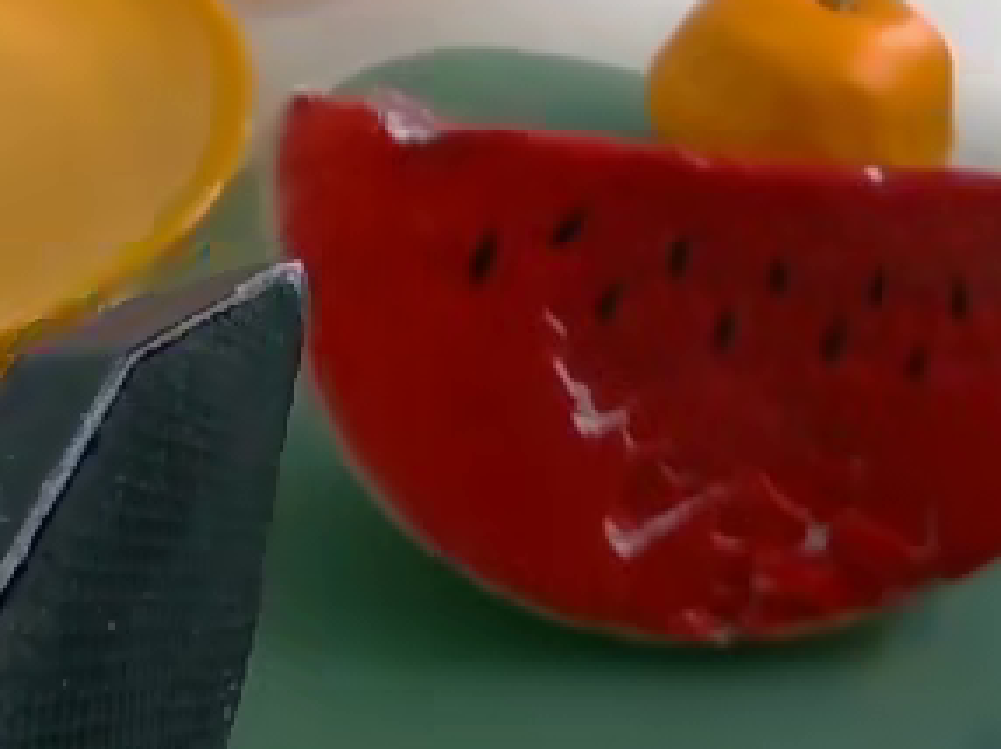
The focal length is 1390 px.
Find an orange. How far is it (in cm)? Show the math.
Position in the image: (792, 64)
Edges: (656, 59), (950, 71)
Apparent size = √((950 − 656)² + (71 − 59)²) = 294 px
Physical size ≈ 7.0 cm
Distance = focal length × physical size / apparent size = 1390 × 7.0 / 294 = 33.1 cm
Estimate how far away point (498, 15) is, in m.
0.403
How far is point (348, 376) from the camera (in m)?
0.201
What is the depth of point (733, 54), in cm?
31.4
